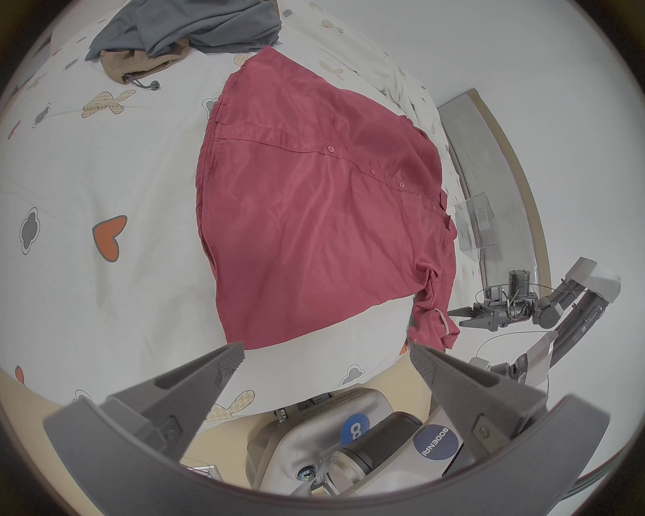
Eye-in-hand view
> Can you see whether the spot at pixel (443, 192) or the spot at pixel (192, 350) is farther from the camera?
The spot at pixel (443, 192) is farther.
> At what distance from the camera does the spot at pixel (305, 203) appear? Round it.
I'd estimate 21 centimetres.
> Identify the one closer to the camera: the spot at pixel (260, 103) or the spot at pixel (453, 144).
Pretty sure it's the spot at pixel (260, 103).
